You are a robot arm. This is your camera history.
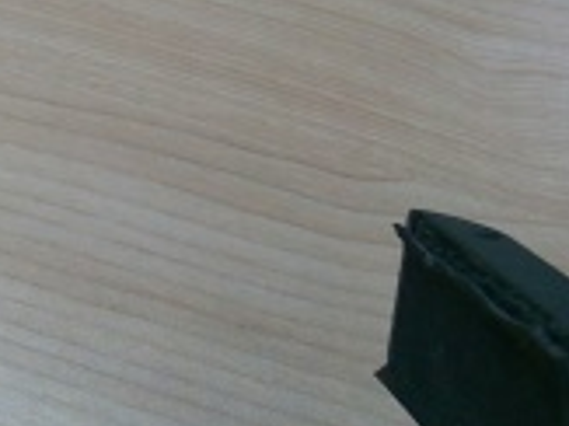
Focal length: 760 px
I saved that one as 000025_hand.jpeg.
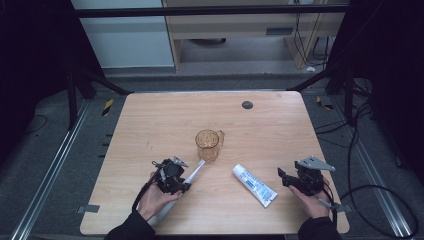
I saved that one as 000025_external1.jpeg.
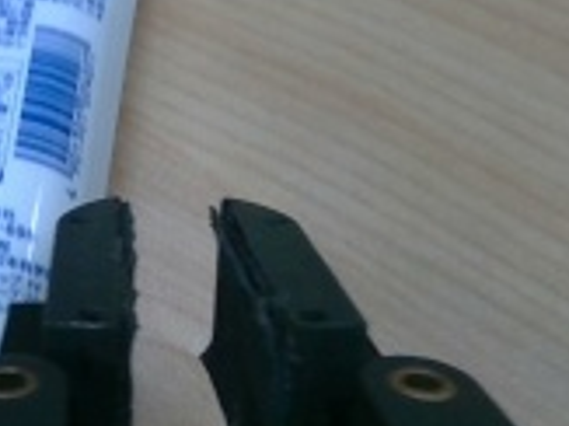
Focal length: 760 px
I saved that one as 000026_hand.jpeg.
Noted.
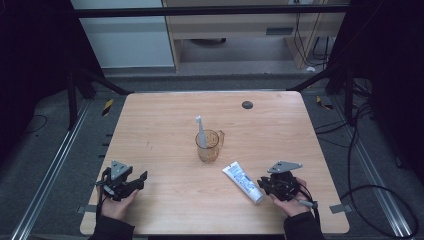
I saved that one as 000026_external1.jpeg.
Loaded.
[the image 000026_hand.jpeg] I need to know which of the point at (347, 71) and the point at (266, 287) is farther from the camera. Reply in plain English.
Out of the point at (347, 71) and the point at (266, 287), the one further from the camera is the point at (347, 71).
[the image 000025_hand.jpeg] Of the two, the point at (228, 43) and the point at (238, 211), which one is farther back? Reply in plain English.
As for the point at (228, 43) and the point at (238, 211), the farther away is the point at (228, 43).
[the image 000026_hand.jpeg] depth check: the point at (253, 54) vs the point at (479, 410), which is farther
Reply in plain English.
Seen from the camera, of the point at (253, 54) and the point at (479, 410) the further one is the point at (253, 54).
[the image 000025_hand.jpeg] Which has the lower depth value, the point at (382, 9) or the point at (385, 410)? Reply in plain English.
The point at (382, 9) and the point at (385, 410) differ in depth, and the closer of them is the point at (385, 410).
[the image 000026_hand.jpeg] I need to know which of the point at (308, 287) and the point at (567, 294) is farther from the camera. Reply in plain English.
Given the point at (308, 287) and the point at (567, 294), the farther one from the lens is the point at (567, 294).
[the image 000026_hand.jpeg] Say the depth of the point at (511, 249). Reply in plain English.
The point at (511, 249) lies at roughly 16 centimeters from the camera.
